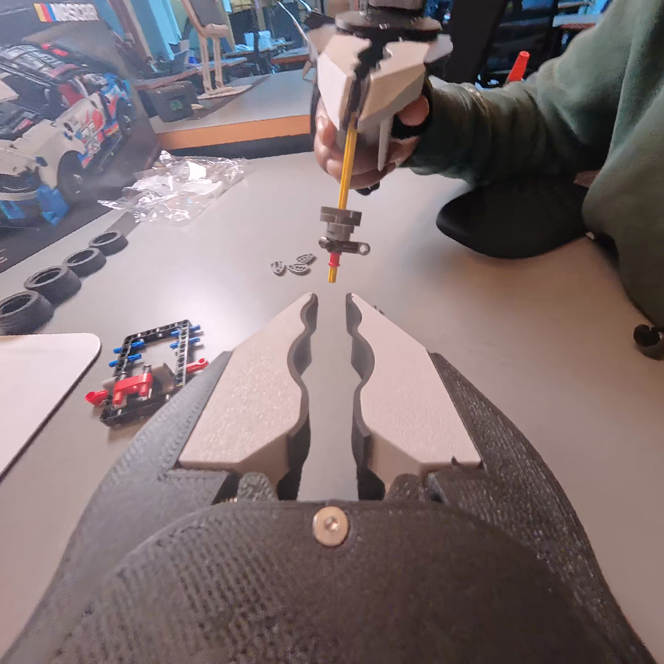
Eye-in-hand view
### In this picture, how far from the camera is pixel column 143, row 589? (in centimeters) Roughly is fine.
4

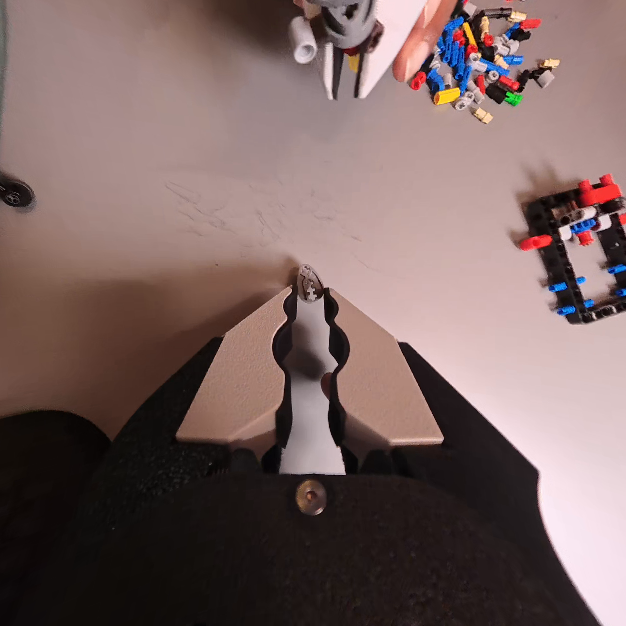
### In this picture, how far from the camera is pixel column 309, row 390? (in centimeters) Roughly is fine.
16

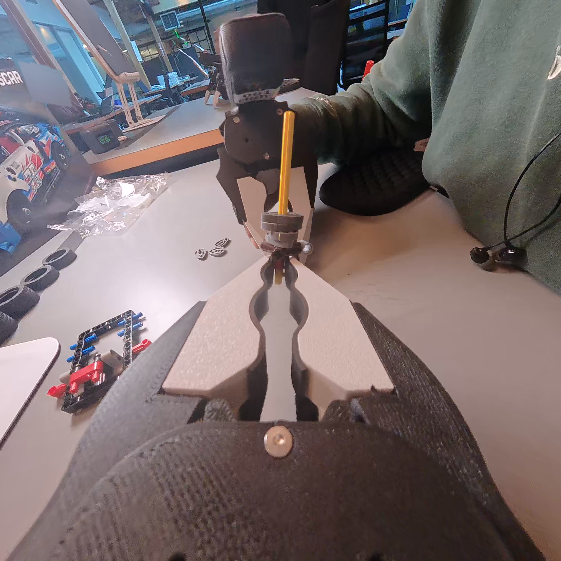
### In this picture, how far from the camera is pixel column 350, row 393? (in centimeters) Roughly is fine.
6

